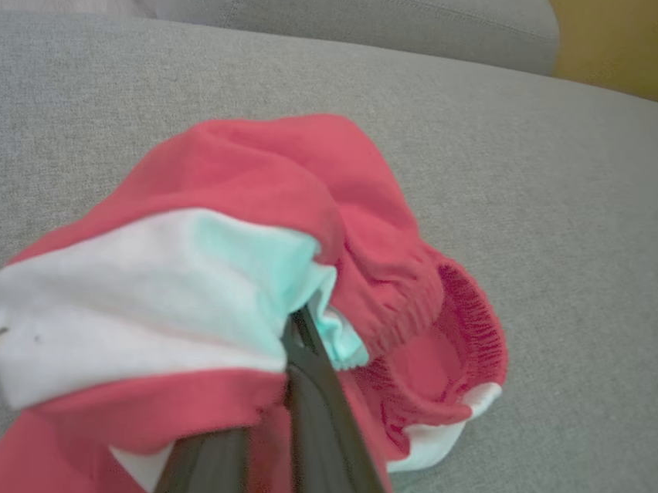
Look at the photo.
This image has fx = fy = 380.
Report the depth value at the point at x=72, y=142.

19.7 centimeters

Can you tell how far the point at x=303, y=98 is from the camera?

27.0 centimeters

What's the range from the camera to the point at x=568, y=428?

25.5 centimeters

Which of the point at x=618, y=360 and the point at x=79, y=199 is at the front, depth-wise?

The point at x=79, y=199

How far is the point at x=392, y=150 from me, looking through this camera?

29.4 centimeters

